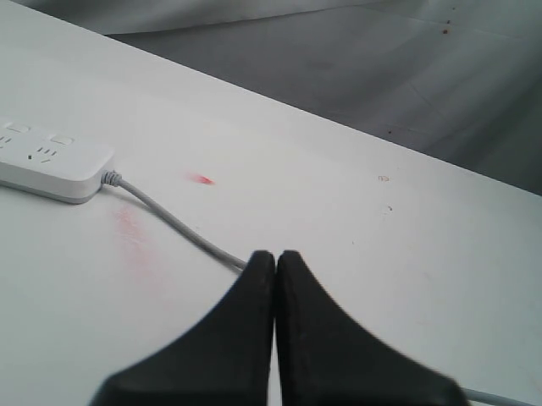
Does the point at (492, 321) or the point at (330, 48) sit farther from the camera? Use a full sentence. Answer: Of the point at (492, 321) and the point at (330, 48), the one sitting further away is the point at (330, 48).
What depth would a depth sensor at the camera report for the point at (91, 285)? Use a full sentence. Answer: Looking through the camera, the point at (91, 285) is about 31.5 centimetres away.
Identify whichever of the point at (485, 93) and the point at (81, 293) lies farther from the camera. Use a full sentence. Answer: Between the point at (81, 293) and the point at (485, 93), the one that lies farther from the camera is the point at (485, 93).
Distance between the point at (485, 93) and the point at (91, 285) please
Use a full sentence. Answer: As the crow flies, the point at (485, 93) to the point at (91, 285) is 90.5 centimetres.
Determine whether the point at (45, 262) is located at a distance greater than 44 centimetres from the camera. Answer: nope
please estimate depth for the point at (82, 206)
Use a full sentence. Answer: The point at (82, 206) appears at a camera distance of 37.9 centimetres.
